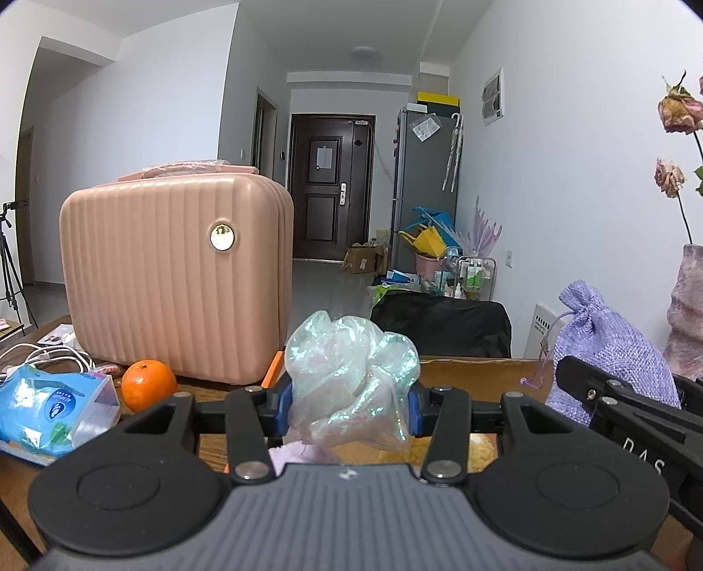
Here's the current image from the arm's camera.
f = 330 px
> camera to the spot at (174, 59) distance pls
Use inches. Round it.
78
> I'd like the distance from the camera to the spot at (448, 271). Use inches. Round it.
80
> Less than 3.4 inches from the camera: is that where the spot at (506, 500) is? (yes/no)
yes
